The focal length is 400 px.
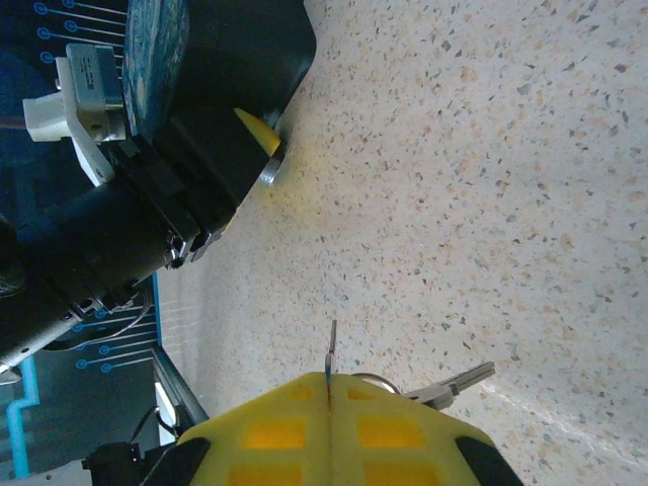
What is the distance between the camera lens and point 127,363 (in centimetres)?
78.3

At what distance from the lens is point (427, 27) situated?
161mm

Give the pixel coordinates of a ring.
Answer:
(377, 381)

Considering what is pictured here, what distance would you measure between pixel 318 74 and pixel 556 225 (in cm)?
15.9

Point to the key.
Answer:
(331, 354)

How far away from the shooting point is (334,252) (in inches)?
9.13

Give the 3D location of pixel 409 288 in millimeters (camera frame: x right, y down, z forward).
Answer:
(39, 19, 184)

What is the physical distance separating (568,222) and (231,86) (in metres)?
0.19

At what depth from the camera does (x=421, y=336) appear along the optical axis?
180mm

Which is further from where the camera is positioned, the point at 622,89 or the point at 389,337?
the point at 389,337

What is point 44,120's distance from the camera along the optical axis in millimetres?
234

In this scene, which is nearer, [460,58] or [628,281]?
[628,281]

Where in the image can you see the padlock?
(271, 170)

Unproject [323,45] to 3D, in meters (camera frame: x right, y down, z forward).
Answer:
(-0.001, -0.114, 0.222)

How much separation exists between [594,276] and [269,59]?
19.0cm

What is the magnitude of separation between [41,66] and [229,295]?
0.57 meters

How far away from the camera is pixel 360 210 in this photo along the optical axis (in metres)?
0.21

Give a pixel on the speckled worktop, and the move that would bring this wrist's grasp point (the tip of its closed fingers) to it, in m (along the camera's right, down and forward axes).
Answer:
(486, 182), offset (0.058, -0.058, 0.053)

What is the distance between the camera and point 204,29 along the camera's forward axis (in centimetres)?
19.2

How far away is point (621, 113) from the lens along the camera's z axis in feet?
0.36

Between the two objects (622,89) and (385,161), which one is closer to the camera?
(622,89)
